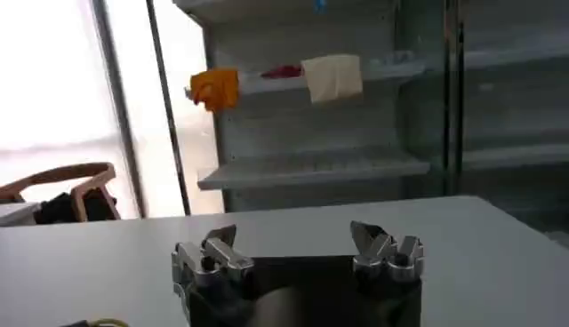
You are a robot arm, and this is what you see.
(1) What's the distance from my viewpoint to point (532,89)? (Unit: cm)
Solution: 132.8 cm
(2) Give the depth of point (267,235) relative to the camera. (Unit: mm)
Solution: 510 mm
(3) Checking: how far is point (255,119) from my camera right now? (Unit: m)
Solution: 1.499 m
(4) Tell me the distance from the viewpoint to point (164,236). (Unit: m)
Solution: 0.550 m
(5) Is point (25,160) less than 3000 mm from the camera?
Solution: Yes
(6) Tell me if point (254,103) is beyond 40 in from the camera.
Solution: Yes
